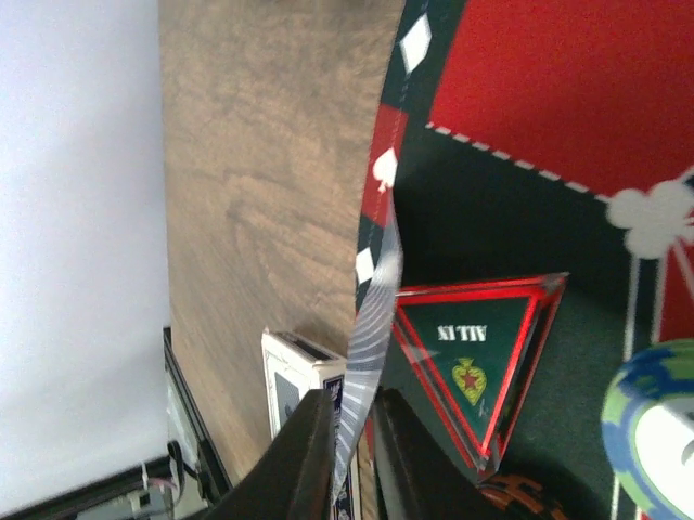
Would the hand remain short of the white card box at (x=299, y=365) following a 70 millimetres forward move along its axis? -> Yes
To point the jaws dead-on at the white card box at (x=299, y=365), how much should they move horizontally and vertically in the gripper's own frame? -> 24 millimetres left and 61 millimetres down
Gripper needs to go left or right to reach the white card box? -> Left
